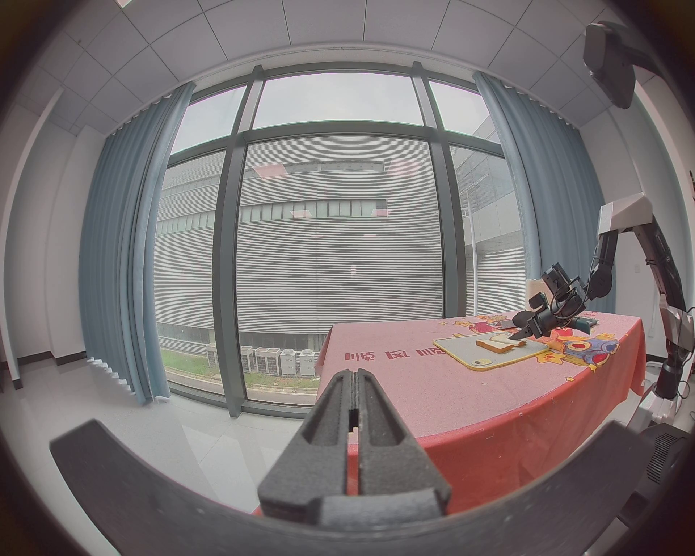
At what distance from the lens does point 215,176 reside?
1.113 m

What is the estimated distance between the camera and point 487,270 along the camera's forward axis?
1159mm

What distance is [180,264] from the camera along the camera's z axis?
112.0 cm

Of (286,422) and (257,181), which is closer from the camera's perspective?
(286,422)

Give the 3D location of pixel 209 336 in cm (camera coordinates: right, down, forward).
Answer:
(-96.1, 41.7, 111.1)

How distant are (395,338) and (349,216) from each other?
2.874ft

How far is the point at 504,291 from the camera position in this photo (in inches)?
45.56

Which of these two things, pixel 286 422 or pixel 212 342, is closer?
pixel 286 422

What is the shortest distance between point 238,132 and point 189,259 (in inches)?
38.80

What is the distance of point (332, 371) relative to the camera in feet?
1.094

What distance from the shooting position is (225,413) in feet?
3.239

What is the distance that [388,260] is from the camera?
3.877 feet

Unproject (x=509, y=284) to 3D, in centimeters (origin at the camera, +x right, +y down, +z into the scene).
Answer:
(123.0, 5.7, 115.3)

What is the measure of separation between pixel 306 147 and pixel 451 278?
132.7 centimetres

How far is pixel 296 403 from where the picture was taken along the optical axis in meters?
1.160

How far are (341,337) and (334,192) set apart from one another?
97.1cm

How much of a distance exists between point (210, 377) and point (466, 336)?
1.600 m

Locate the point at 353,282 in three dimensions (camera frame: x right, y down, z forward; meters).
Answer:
(0.040, 0.036, 1.179)

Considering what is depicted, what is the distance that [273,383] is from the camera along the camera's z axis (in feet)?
3.831

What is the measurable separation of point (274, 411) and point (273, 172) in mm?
1646

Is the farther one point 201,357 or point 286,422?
point 201,357
